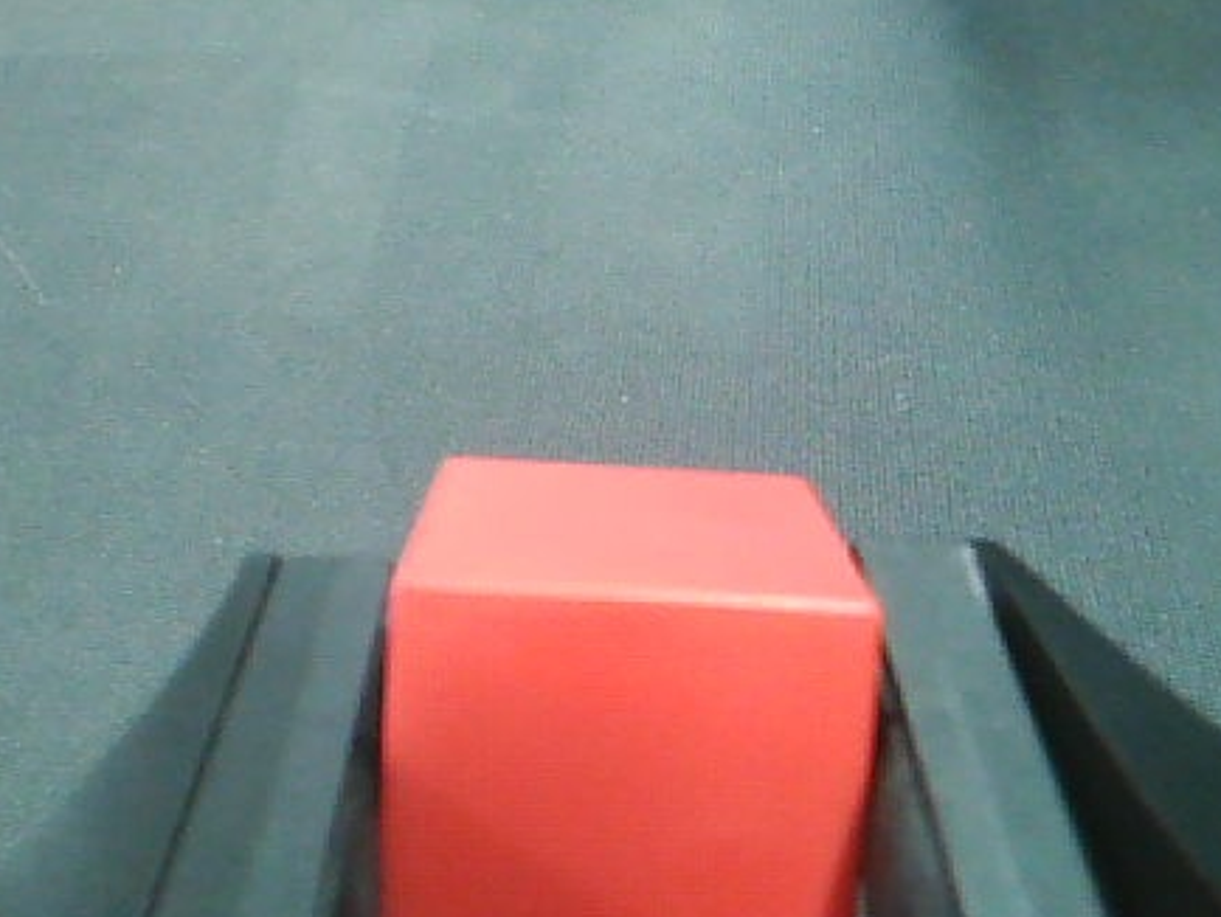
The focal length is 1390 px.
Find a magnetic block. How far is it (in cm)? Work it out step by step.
Pixel: (634, 653)
Edge pixels: (383, 720), (873, 726)
Size in the image = sqrt((873 - 383)^2 + (726 - 720)^2) = 490 px
Real size: about 3.5 cm
Distance from the camera = focal length * real size / size in the image = 1390 * 3.5 / 490 = 9.9 cm
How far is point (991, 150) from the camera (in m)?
0.565
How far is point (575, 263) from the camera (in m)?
0.508
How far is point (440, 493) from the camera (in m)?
0.117
